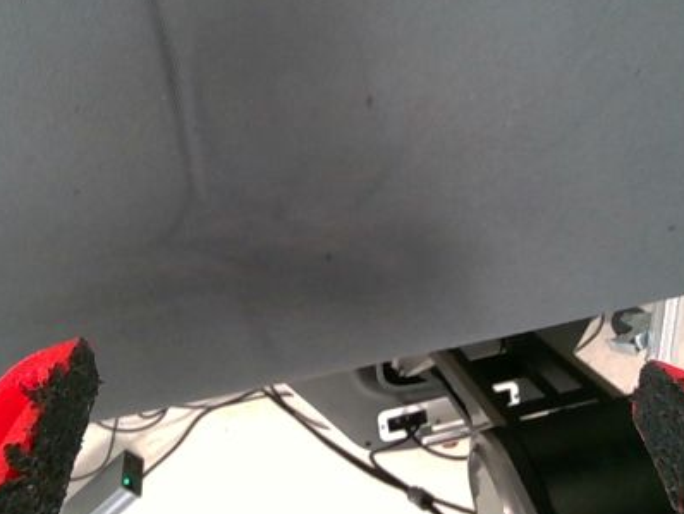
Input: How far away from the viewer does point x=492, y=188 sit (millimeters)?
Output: 177 mm
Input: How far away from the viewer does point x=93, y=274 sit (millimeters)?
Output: 167 mm
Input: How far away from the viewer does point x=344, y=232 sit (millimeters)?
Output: 175 mm
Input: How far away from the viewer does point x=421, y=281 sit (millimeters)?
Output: 186 mm
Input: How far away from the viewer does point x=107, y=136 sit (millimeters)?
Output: 151 mm
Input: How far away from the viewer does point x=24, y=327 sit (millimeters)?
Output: 170 mm
